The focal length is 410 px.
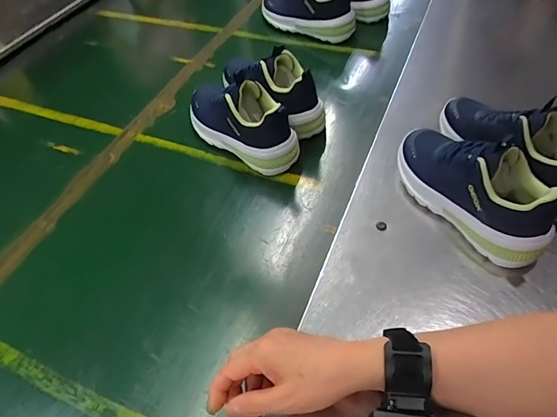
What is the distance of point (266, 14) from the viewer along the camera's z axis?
82.9 cm

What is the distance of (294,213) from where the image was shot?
54.4 centimetres

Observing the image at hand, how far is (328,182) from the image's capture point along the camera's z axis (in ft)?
1.875

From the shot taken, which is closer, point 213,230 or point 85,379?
point 85,379

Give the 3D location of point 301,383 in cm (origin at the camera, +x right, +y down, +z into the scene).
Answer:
(1.8, 13.7, 32.3)

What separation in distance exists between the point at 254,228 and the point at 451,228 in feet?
0.800

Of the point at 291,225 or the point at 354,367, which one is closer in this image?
the point at 354,367

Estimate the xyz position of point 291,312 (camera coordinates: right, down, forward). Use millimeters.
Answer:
(15, 116, 458)

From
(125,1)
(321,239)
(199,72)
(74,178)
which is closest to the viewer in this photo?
(321,239)

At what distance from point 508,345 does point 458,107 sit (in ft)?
1.085

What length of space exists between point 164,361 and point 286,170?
0.986ft

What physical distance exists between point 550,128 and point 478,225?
134 millimetres

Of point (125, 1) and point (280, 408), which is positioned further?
point (125, 1)

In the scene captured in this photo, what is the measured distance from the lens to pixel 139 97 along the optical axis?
4.154 feet

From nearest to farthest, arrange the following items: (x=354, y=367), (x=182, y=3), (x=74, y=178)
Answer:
(x=354, y=367) < (x=74, y=178) < (x=182, y=3)

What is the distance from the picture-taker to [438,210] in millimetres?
474

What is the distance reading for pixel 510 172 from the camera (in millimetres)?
432

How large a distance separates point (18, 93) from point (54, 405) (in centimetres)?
78.2

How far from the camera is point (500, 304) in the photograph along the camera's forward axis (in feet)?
1.335

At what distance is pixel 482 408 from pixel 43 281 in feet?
1.654

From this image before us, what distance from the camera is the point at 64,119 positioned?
2.358ft

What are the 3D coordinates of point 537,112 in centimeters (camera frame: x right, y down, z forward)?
(28.3, -10.5, 44.1)

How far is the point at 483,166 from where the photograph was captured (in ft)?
1.324
